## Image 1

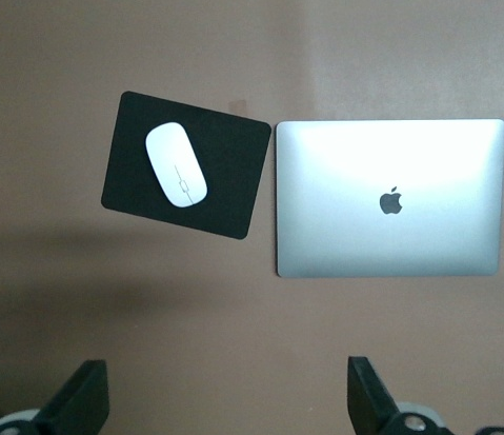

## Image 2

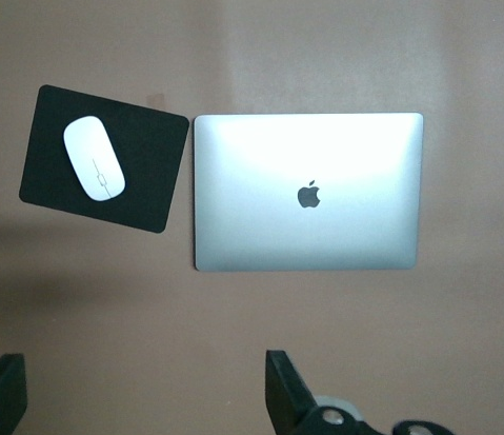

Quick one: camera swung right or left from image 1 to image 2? right
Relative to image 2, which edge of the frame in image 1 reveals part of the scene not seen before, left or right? left
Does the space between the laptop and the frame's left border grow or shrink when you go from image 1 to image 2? shrink
